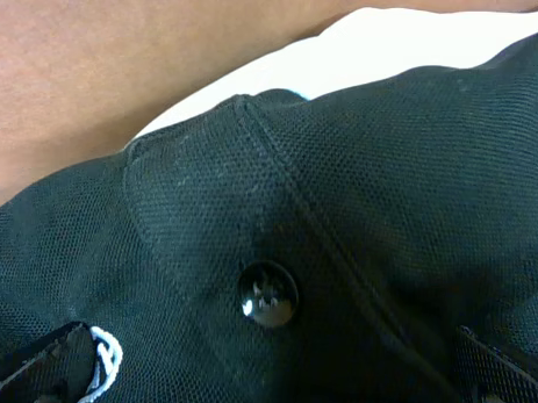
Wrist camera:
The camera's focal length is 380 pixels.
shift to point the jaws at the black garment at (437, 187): 1.6 inches to the right; 1.5 inches up
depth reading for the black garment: 3.5 inches
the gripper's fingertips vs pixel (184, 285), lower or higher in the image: lower
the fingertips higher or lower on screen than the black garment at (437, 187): lower
